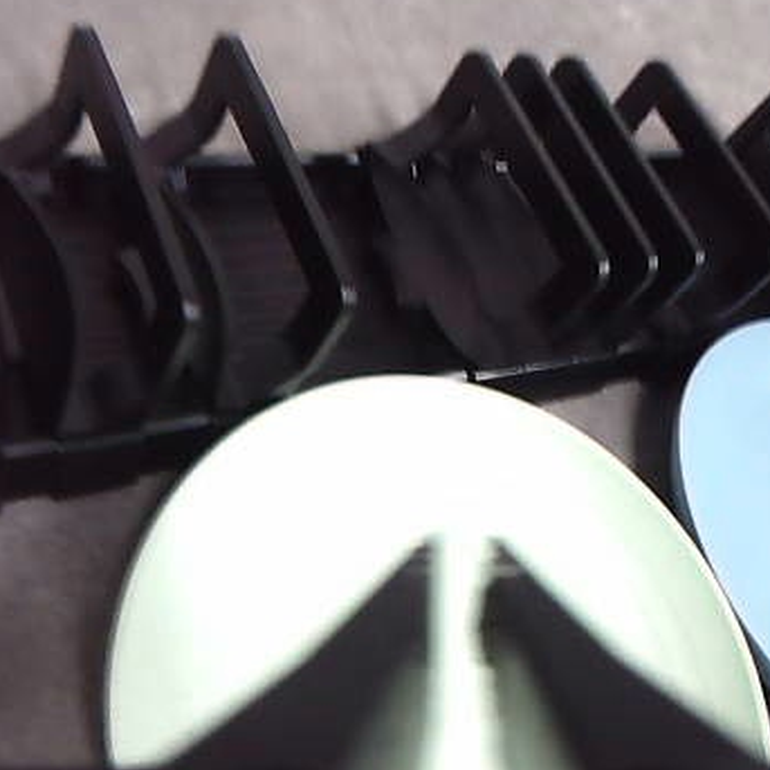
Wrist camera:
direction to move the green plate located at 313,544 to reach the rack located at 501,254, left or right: right
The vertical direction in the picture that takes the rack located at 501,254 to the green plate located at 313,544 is down.
